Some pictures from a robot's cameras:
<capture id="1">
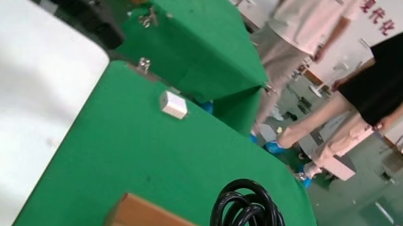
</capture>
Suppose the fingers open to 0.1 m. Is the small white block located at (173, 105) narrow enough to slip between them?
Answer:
Yes.
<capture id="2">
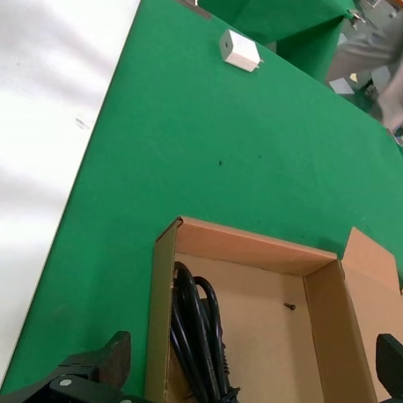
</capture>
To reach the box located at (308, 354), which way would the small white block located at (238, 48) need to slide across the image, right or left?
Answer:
Right.
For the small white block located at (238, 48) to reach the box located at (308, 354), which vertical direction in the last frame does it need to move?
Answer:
Down.
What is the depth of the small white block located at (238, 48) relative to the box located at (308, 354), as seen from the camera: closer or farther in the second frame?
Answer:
Farther.
